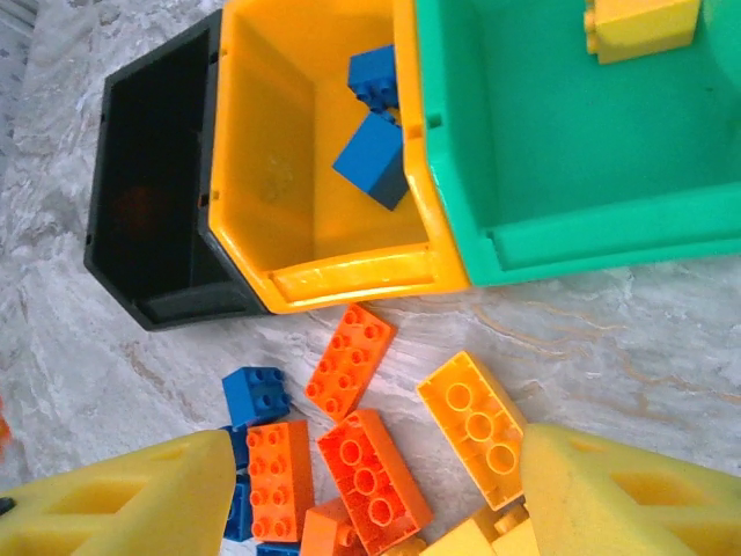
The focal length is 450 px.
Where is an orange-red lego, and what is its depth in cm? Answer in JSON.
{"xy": [373, 475], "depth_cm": 23.5}
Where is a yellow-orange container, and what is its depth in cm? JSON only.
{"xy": [349, 279], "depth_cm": 23.3}
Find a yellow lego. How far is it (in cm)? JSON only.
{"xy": [643, 26], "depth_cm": 19.8}
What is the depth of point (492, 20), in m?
0.257
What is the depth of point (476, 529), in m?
0.187
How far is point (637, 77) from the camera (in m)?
0.215
